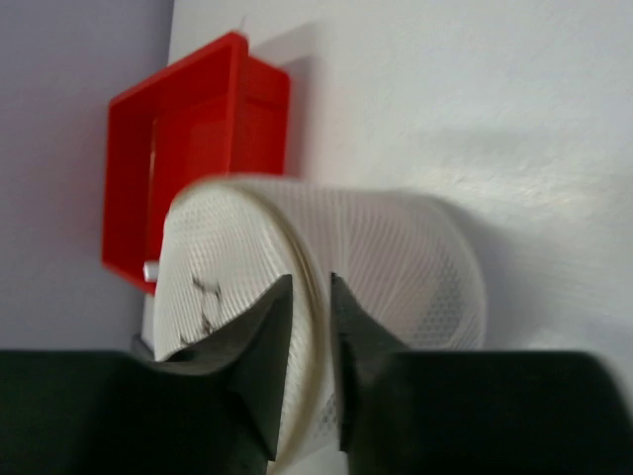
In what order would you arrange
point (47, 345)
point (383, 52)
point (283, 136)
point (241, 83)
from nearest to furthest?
point (383, 52), point (241, 83), point (283, 136), point (47, 345)

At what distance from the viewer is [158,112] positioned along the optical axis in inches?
26.36

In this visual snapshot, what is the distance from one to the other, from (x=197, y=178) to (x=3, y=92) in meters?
0.322

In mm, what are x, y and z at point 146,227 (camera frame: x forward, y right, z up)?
(723, -332, 16)

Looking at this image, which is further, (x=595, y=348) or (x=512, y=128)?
(x=512, y=128)

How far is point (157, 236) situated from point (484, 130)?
59.4 centimetres

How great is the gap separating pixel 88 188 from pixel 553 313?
0.722 meters

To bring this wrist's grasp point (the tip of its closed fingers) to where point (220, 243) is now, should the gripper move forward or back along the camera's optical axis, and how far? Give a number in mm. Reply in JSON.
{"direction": "forward", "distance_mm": 52}

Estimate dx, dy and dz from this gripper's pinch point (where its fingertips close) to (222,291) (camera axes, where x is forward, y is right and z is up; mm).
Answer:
(51, -47, -10)

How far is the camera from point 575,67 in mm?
226

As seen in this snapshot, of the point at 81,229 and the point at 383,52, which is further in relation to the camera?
the point at 81,229

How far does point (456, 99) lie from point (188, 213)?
0.662 ft

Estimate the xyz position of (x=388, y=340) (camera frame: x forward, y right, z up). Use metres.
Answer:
(0.084, 0.014, -0.023)

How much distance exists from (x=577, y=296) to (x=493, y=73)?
0.502 ft

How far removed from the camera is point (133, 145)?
694 mm

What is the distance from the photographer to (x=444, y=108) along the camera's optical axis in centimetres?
28.7

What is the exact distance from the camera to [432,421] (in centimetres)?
3.0

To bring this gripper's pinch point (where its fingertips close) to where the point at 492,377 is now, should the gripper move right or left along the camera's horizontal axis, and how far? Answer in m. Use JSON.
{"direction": "right", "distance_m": 0.019}

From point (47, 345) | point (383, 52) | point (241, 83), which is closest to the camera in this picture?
point (383, 52)

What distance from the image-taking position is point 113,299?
738 mm

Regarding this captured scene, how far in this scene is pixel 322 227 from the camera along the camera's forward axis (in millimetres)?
185

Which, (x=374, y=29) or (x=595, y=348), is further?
(x=374, y=29)

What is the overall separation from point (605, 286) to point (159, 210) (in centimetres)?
65.6

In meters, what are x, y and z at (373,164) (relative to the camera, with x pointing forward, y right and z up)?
(0.335, 0.042, 0.061)

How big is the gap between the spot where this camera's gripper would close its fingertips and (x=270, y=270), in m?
0.031

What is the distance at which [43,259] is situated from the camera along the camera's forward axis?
2.132 ft

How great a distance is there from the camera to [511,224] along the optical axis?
0.250 metres
